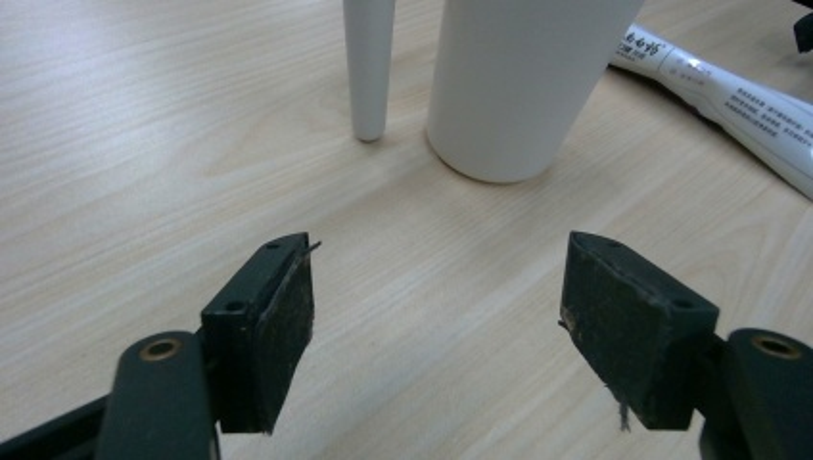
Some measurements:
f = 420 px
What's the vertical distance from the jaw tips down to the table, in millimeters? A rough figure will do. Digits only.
57

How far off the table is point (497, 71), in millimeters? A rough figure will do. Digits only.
62

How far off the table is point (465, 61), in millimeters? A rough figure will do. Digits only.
59

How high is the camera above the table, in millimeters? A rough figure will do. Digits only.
152

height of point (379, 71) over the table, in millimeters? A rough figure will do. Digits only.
45

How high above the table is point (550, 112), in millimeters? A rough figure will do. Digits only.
48

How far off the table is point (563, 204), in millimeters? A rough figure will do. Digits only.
0

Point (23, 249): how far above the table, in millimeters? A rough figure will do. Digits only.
0

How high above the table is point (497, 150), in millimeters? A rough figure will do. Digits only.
23

